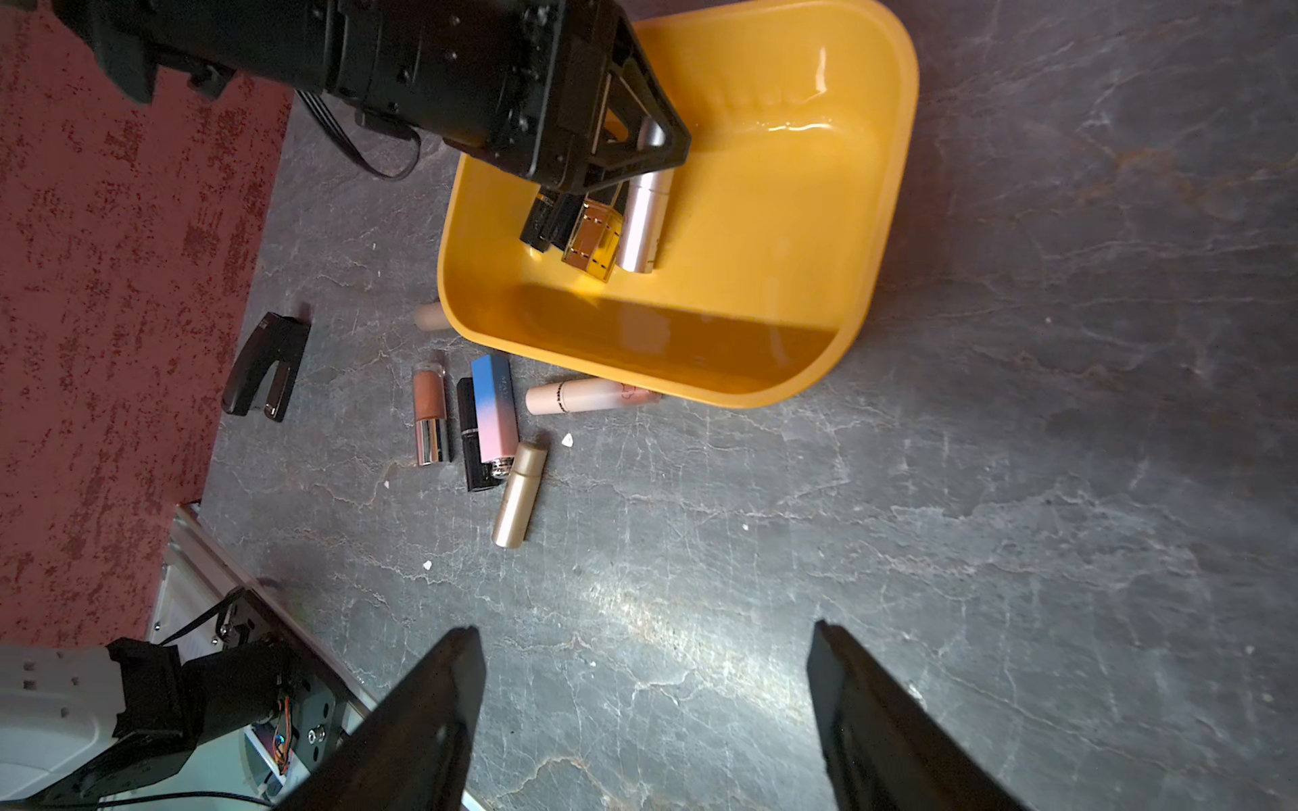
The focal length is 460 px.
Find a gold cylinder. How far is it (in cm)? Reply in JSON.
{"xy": [520, 495], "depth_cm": 29.7}
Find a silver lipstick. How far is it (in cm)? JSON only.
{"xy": [645, 210], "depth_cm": 26.4}
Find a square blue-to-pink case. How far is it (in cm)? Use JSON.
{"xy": [495, 413], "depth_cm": 31.2}
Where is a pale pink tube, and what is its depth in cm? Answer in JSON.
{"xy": [590, 397], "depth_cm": 27.9}
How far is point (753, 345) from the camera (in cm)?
24.9
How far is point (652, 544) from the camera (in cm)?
26.8
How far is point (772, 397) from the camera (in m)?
0.179
